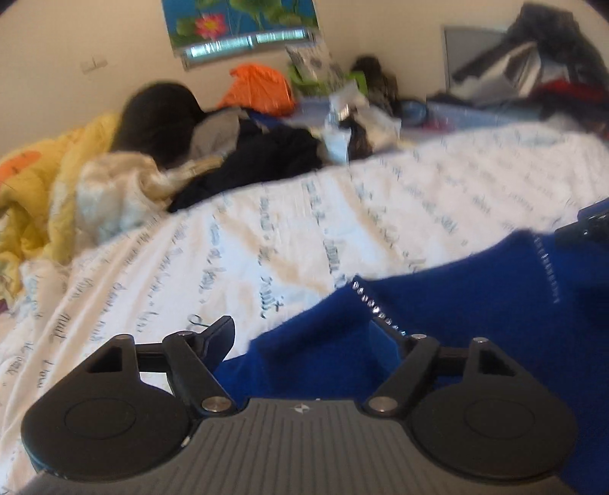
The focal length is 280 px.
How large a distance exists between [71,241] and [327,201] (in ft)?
1.610

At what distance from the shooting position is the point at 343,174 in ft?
1.390

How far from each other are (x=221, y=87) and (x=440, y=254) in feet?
6.576

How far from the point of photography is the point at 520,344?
0.150 m

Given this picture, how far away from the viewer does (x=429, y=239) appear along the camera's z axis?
0.875 feet

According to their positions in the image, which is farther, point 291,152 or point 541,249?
point 291,152

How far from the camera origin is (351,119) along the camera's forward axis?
1.753 ft

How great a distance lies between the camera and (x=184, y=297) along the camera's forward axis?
0.271m

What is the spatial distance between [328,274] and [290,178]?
0.280 meters

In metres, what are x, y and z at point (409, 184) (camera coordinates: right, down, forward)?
(0.153, -0.099, 0.364)

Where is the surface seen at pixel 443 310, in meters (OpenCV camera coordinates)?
(0.108, 0.041, 0.190)

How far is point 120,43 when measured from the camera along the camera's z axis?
1146 millimetres

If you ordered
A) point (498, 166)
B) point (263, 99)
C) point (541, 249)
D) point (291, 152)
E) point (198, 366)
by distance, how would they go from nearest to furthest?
1. point (198, 366)
2. point (541, 249)
3. point (498, 166)
4. point (291, 152)
5. point (263, 99)

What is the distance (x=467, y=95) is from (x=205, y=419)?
6.276 feet

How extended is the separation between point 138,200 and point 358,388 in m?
0.457

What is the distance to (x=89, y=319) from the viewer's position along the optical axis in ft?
0.854

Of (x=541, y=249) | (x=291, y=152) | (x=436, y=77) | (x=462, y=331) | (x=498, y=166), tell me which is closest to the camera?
(x=462, y=331)

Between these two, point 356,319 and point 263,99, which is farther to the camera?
point 263,99

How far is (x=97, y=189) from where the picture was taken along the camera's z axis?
408 mm

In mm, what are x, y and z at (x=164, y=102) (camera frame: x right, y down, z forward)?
(-337, -383, 572)

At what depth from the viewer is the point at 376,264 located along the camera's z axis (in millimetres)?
254

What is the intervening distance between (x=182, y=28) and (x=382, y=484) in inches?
86.64

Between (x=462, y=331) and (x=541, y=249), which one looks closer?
(x=462, y=331)
